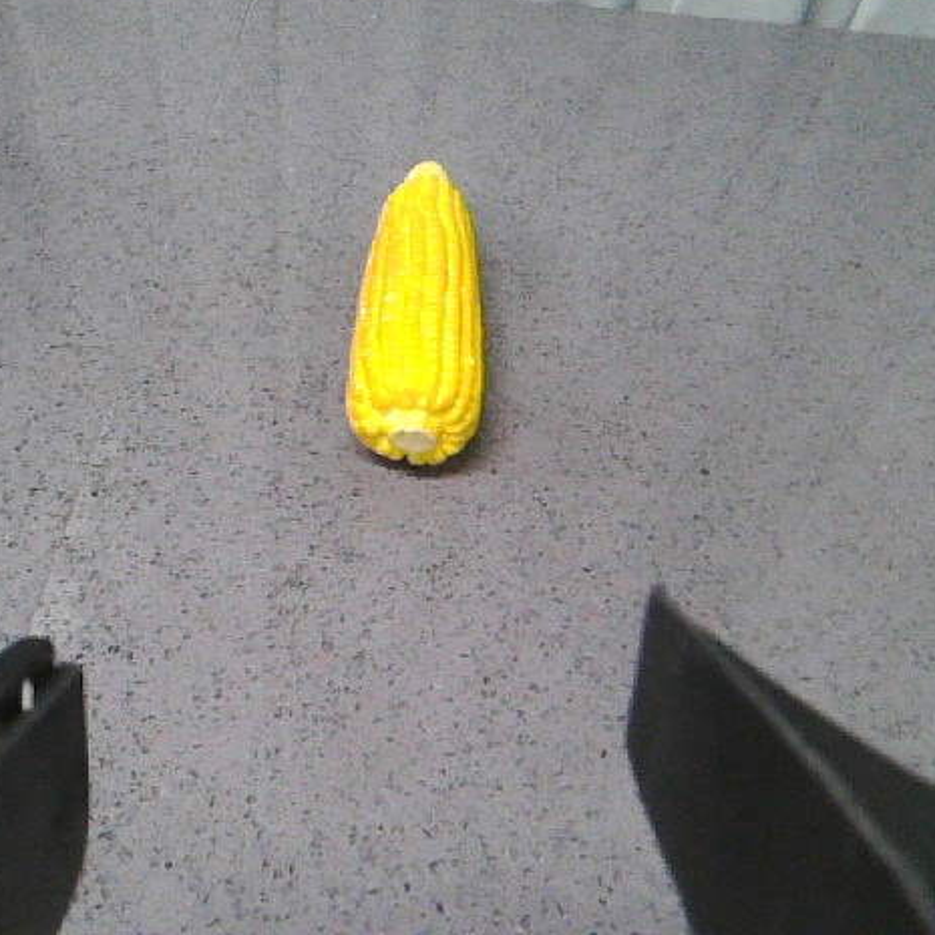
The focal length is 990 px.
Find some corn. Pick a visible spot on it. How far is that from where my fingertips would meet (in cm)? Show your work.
Where the fingertips would meet: at (358, 700), depth ~ 11.7 cm
Corn: at (417, 330), depth ~ 37.0 cm
Ahead = object depth - fingertip depth = 37.0 - 11.7 = 25.3 cm
Right of the fingertips ~ 2.8 cm
Down from the fingertips ~ -6.9 cm
Distance = sqrt(ahead**2 + right**2 + down**2) = sqrt(25.3**2 + 2.8**2 + (-6.9)**2) = 26.4 cm
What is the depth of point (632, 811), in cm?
29.6
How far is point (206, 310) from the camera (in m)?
0.44
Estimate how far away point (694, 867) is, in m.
0.10
